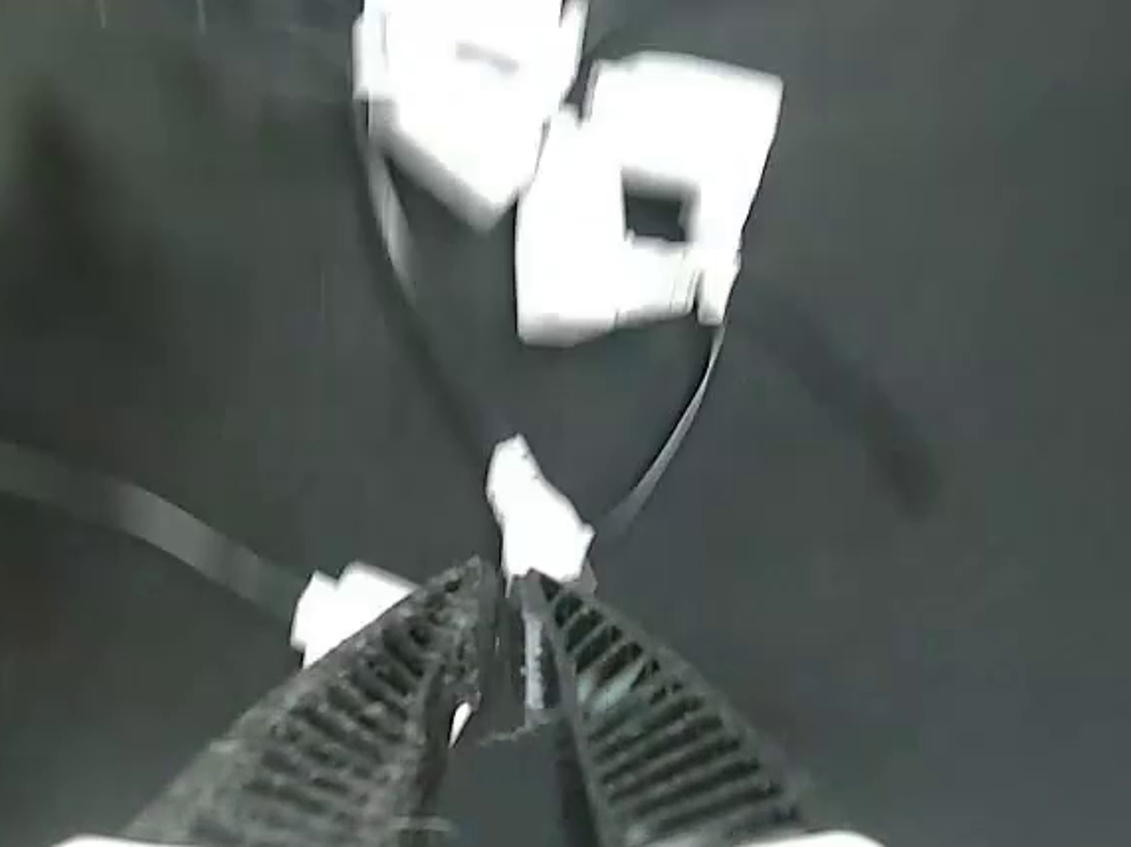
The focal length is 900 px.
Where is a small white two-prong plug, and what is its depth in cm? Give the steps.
Position in the image: (537, 515)
Opposite edges: (495, 519), (571, 502)
Size in the image = sqrt((571 - 495)^2 + (519 - 502)^2) = 78 px
True size ≈ 2.6 cm
Distance = focal length * true size / size in the image = 900 * 2.6 / 78 = 30.0 cm
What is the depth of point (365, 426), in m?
0.280
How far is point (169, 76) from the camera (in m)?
0.265
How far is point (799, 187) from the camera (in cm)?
32.2
